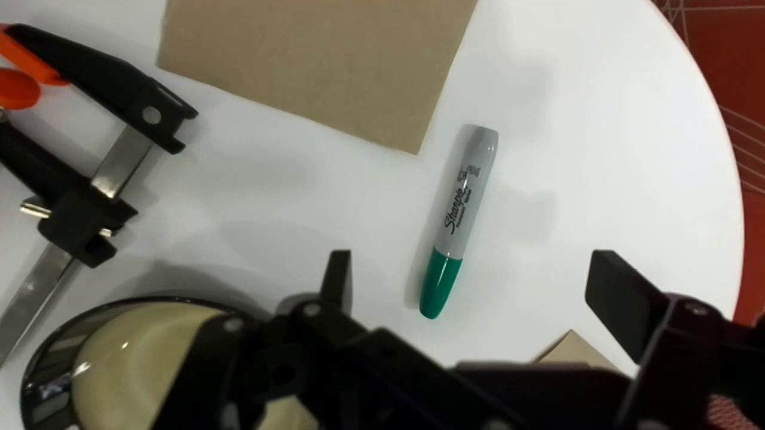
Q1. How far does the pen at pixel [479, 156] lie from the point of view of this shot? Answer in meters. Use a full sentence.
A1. The z-distance from the camera to the pen at pixel [479, 156] is 0.272m.

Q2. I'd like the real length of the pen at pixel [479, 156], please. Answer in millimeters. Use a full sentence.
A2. Along its longest axis, the pen at pixel [479, 156] measures 131mm.

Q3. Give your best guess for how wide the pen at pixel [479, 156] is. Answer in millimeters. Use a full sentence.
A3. For the pen at pixel [479, 156], the width is 19mm.

